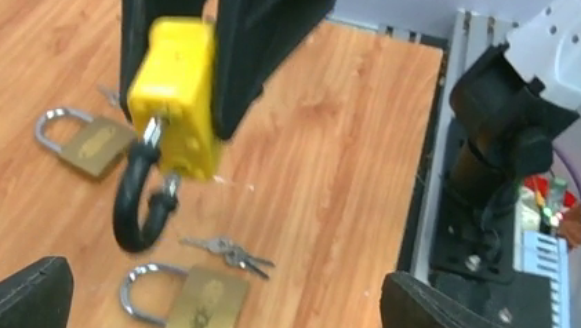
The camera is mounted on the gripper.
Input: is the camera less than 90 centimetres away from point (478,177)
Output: yes
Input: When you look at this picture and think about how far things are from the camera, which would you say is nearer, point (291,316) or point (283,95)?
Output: point (291,316)
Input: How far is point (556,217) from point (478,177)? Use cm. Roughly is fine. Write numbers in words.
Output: eleven centimetres
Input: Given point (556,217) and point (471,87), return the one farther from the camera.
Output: point (556,217)
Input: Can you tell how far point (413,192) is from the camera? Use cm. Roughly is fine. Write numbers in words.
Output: fifty-nine centimetres
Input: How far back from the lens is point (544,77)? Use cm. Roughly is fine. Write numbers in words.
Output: forty-six centimetres
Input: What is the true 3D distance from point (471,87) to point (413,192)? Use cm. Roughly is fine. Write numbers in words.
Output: thirteen centimetres
